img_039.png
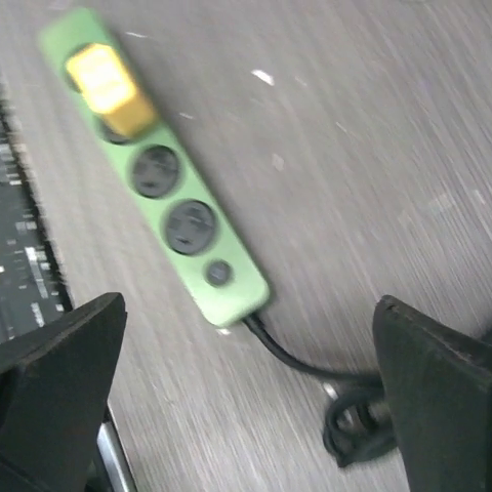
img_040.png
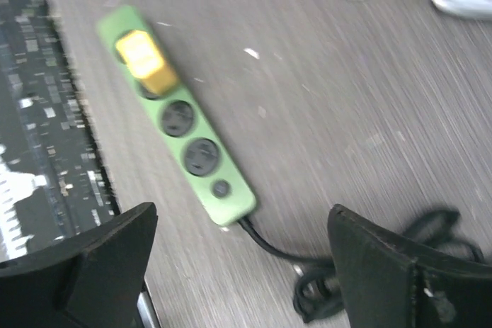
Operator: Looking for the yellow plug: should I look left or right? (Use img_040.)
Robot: Left
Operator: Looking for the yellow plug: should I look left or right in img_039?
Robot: Left
